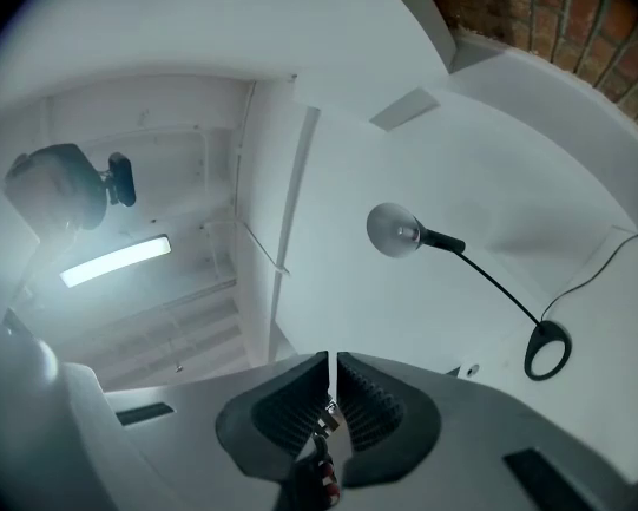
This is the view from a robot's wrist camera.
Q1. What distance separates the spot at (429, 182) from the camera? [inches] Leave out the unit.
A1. 20

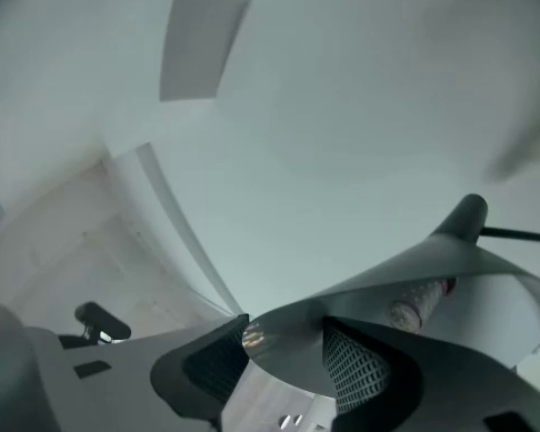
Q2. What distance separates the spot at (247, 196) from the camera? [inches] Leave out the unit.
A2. 17

